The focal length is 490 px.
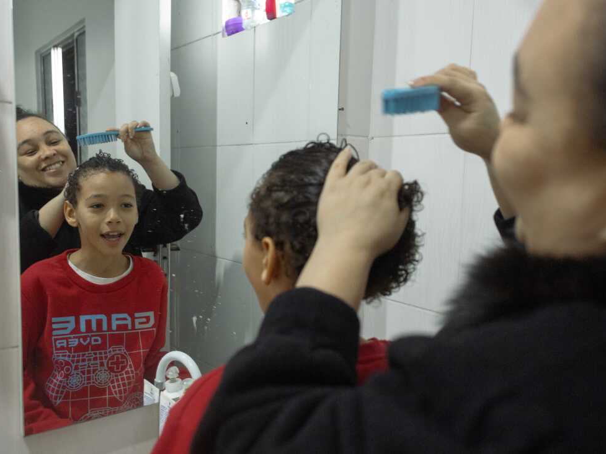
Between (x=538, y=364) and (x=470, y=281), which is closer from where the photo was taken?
(x=538, y=364)

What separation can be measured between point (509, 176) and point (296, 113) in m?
0.86

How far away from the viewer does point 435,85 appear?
581 mm

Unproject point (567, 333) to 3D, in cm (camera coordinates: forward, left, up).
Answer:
(31, -17, -7)

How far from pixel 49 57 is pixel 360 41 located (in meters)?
0.66

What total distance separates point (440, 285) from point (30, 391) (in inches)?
32.1

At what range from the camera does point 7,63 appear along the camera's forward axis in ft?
2.72

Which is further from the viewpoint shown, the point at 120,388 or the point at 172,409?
the point at 120,388

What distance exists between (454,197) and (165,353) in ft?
2.28

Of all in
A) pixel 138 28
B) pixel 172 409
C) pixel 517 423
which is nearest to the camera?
pixel 517 423

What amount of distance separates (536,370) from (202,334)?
3.02 ft

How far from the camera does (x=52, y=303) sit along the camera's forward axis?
906mm

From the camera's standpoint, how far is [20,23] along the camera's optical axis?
0.84 metres

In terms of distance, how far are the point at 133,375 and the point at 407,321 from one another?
60cm

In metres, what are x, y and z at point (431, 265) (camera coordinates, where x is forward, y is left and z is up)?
(1.06, -0.28, -0.08)

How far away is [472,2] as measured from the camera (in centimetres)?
95

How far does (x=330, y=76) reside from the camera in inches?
45.8

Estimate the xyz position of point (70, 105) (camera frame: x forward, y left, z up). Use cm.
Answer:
(90, 42, 22)

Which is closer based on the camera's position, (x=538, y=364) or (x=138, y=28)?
(x=538, y=364)

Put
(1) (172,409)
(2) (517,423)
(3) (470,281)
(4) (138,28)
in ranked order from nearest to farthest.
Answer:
1. (2) (517,423)
2. (3) (470,281)
3. (1) (172,409)
4. (4) (138,28)

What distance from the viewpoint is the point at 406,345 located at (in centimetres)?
35

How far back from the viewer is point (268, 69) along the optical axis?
1174 mm

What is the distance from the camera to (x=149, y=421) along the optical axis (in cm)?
105
